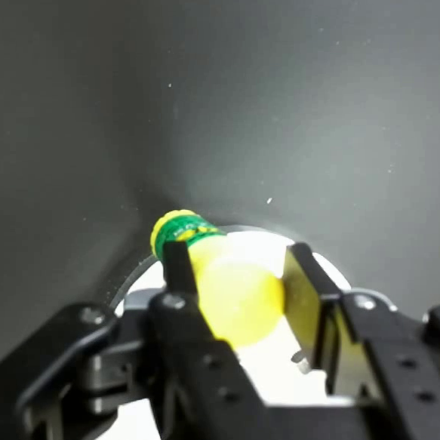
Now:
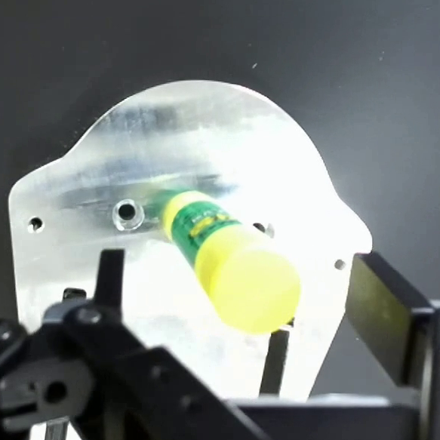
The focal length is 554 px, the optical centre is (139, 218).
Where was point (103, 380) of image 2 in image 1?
on the gripper
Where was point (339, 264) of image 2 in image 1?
hidden
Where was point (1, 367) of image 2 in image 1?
on the gripper
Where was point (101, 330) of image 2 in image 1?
on the gripper
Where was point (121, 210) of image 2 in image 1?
hidden
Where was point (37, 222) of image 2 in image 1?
hidden
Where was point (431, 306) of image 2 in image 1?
on the gripper
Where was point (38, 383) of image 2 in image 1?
on the gripper
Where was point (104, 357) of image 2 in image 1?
on the gripper
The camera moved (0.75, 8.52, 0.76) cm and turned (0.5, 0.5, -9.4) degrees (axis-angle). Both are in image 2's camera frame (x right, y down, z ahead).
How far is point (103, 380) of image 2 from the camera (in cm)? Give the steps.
In image 1: it moves with the camera, so can't triangulate
Depth ~ 10.0 cm
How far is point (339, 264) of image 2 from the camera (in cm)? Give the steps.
In image 1: hidden, so can't triangulate
Depth ~ 29.8 cm
